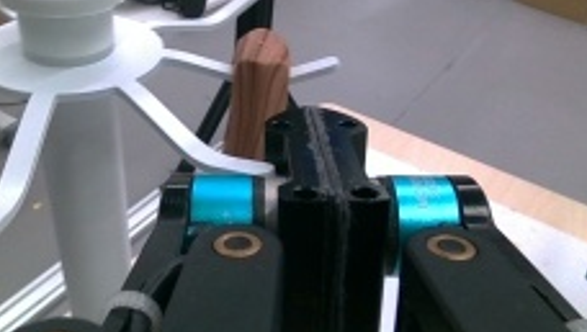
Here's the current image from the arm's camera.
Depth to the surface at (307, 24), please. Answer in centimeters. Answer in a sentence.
The range from the camera to the surface at (307, 24) is 266.4 centimeters.

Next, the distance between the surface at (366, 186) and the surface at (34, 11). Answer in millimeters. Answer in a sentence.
Measured point to point, the surface at (366, 186) and the surface at (34, 11) are 67 millimeters apart.

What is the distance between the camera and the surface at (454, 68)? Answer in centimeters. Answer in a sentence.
From the lens, the surface at (454, 68) is about 245.8 centimeters away.

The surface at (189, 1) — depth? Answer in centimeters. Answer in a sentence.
The camera is separated from the surface at (189, 1) by 245.5 centimeters.

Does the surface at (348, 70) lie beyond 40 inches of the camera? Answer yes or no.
yes

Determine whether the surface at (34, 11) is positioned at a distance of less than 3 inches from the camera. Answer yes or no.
no

